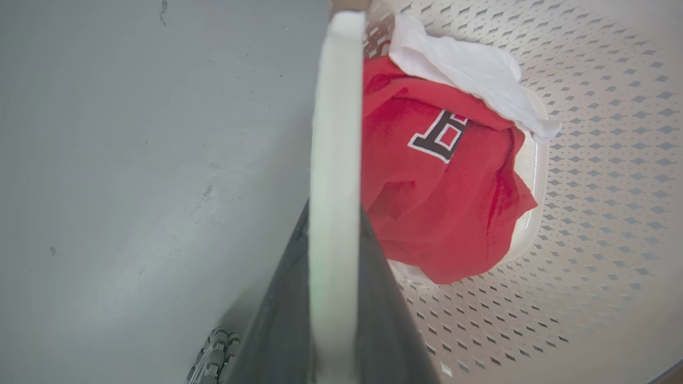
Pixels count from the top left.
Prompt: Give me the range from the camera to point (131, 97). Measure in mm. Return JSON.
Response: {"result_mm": 377}

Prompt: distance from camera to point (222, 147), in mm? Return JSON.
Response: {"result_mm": 405}

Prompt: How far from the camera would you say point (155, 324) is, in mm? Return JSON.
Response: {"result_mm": 395}

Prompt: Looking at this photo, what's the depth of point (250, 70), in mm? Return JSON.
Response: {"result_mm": 396}

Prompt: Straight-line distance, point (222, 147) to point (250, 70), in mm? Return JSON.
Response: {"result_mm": 125}

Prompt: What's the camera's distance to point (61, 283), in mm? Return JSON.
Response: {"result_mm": 365}

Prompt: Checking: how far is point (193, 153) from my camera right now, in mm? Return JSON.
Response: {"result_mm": 398}

